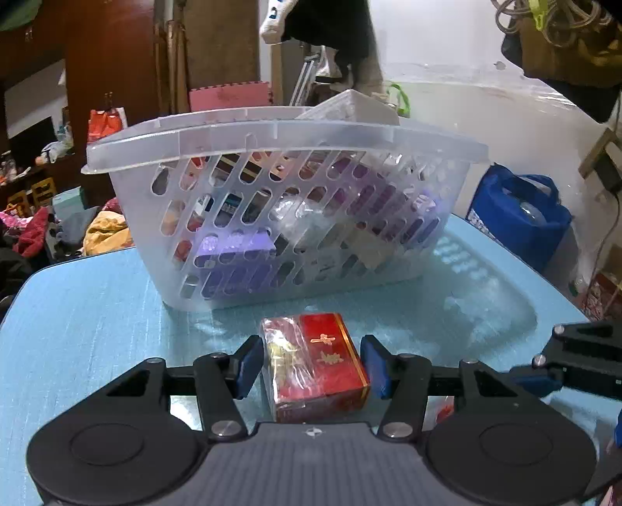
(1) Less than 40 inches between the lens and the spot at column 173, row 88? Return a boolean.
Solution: False
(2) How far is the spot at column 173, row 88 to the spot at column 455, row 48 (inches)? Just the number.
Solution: 86.2
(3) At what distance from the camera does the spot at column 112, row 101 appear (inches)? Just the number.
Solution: 58.2
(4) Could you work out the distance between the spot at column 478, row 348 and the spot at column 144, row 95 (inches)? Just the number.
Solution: 93.8
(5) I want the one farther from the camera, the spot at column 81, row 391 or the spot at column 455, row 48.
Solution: spot at column 455, row 48
